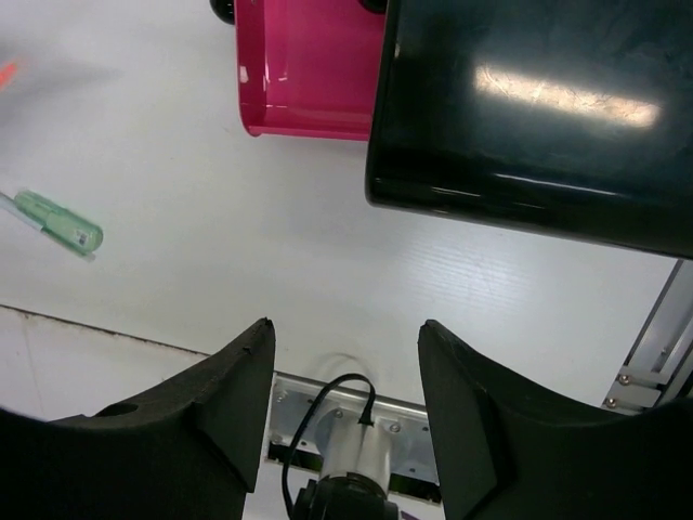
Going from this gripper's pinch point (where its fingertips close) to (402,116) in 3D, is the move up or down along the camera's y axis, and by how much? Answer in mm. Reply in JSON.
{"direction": "up", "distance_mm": 75}

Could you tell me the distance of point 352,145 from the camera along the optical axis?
0.337 metres

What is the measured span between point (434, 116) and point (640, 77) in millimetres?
66

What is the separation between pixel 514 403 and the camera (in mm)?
76

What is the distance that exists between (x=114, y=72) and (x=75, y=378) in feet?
1.137

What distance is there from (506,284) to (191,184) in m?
0.286

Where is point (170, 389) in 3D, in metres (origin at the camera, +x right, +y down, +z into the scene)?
(-0.037, 0.025, 0.086)

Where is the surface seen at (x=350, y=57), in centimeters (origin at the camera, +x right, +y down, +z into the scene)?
(-0.3, -14.9, 30.4)

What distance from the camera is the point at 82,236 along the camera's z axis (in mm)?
398

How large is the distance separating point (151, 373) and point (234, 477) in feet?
1.392

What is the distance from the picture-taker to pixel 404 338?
40.2 cm

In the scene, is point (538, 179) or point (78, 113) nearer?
point (538, 179)

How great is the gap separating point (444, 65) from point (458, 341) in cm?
9.2

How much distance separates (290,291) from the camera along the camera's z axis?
400 millimetres

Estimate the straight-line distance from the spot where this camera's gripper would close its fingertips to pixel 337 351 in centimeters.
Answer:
27.8

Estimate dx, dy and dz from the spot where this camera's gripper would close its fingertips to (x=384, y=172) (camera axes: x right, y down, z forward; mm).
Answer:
(14, -57, 14)

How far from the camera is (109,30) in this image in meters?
0.329

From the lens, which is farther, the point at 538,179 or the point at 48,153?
the point at 48,153

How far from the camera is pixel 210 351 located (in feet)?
1.456

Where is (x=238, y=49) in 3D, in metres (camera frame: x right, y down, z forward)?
(-0.076, -0.143, 0.279)

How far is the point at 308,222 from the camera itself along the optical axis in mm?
369

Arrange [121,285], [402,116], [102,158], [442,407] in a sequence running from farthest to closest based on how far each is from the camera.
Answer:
[121,285] → [102,158] → [402,116] → [442,407]

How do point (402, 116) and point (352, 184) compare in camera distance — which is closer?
point (402, 116)

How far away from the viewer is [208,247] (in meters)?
0.395

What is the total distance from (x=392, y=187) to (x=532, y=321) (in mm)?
265

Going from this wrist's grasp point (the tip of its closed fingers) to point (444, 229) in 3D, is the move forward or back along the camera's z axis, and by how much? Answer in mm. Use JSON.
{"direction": "forward", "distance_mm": 204}

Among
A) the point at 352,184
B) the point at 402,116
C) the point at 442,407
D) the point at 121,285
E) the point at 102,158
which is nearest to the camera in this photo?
the point at 442,407
